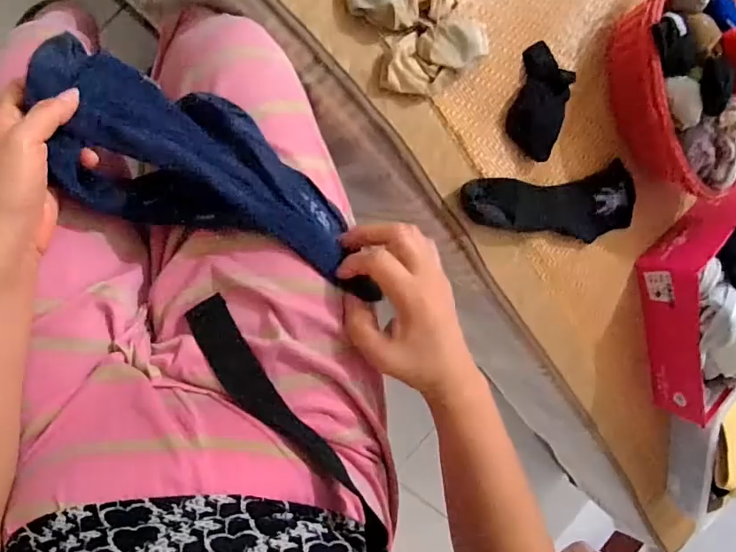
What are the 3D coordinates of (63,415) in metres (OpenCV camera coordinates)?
(-0.206, 0.101, 0.328)

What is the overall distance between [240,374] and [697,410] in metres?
0.639

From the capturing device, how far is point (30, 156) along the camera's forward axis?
0.271 m

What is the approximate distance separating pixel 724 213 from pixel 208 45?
0.680 meters

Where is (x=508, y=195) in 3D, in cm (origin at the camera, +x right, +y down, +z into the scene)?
(14.6, -7.9, 54.4)

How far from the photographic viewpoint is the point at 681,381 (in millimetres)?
665

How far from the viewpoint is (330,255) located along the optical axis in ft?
1.353

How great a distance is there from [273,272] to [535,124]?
0.322 meters

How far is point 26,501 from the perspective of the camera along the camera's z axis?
0.283 metres

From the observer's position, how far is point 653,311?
670 mm

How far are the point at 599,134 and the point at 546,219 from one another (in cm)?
13.3

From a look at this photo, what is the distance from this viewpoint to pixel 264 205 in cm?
38.0

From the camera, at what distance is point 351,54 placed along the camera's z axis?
0.459 m

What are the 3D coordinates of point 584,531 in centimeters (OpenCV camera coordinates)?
(70.8, 76.4, 145.9)

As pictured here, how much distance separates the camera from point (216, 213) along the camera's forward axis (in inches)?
14.93

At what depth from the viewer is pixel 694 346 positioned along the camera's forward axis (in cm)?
61.4

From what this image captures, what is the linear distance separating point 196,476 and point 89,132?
0.236m
